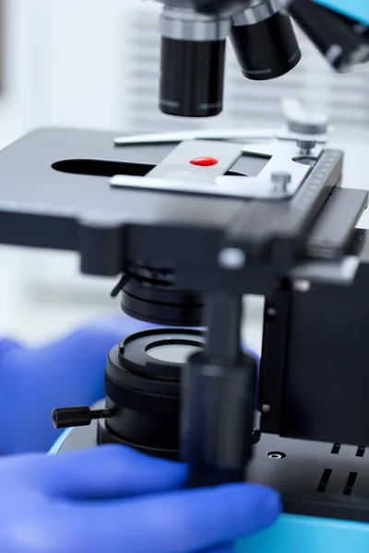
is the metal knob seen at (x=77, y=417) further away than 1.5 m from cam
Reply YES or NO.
NO

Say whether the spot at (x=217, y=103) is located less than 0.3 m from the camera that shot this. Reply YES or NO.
NO

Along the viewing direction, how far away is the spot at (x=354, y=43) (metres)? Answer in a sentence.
The depth at the spot at (x=354, y=43) is 0.643 m.

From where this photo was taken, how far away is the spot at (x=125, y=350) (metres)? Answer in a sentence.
The photo places the spot at (x=125, y=350) at a depth of 0.733 m.

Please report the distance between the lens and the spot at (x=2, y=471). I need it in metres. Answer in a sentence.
The distance between the camera and the spot at (x=2, y=471) comes out to 0.676 m.

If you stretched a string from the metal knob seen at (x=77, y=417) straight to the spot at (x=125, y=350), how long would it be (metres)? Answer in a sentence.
In the real scene, the metal knob seen at (x=77, y=417) and the spot at (x=125, y=350) are separated by 0.038 m, point to point.

